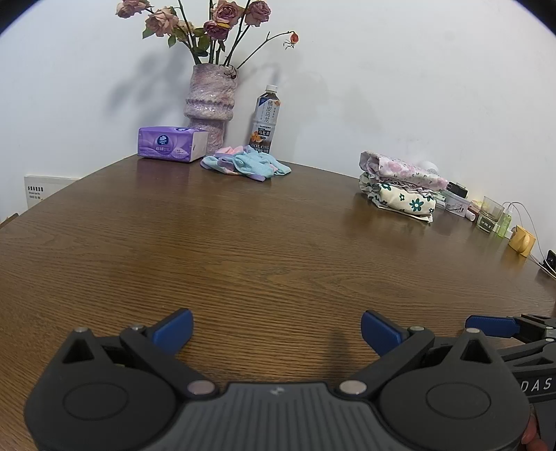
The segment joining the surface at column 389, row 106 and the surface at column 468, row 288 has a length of 0.620 m.
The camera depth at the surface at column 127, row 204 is 0.284 m.
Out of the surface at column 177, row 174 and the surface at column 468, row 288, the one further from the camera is the surface at column 177, row 174.
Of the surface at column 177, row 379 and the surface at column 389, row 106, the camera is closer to the surface at column 177, row 379.
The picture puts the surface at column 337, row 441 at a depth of 0.040 m.
